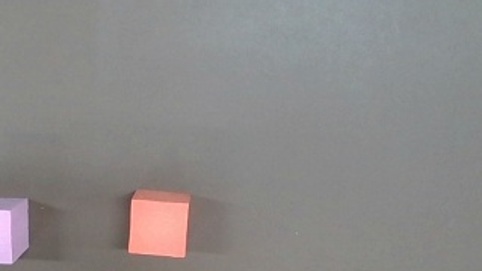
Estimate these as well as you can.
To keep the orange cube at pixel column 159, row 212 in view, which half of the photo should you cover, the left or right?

right

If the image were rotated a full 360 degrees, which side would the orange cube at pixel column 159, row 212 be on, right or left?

left

